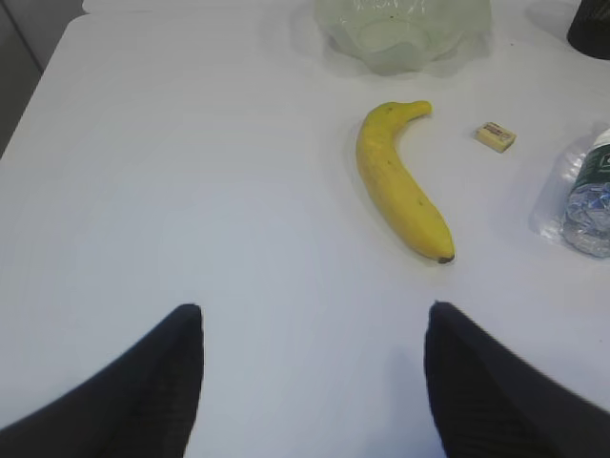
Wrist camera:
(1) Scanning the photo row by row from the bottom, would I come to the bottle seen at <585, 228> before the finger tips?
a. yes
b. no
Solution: b
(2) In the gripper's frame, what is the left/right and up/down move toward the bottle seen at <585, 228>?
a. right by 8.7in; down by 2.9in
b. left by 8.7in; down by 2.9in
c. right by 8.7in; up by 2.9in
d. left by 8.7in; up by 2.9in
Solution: a
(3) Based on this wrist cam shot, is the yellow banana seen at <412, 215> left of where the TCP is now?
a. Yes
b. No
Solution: b
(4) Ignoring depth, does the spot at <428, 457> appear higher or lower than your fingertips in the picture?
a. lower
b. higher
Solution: a
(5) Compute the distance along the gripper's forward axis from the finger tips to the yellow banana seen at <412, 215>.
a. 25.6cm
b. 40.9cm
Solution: a
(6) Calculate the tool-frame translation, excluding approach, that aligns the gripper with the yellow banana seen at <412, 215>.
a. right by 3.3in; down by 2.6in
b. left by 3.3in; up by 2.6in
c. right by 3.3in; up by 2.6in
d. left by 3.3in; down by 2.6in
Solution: a
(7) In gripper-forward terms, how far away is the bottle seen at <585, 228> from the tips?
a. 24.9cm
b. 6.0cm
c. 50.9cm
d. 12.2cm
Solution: a
